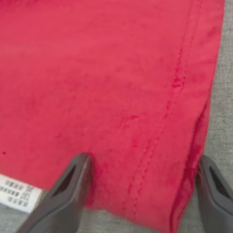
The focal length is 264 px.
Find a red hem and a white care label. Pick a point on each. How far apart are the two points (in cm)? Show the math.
Red hem: pixel (164, 114), depth ≈ 11.1 cm
White care label: pixel (9, 191), depth ≈ 11.1 cm
Offset in the image plane ≈ 7.3 cm
Depth offset = 11.1 - 11.1 = 0.0 cm
Distance = sqrt(offset in the image plane^2 + depth offset^2) = sqrt(7.3^2 + 0.0^2) = 7.3 cm
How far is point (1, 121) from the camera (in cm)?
12.0
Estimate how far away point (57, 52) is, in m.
0.13
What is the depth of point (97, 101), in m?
0.12
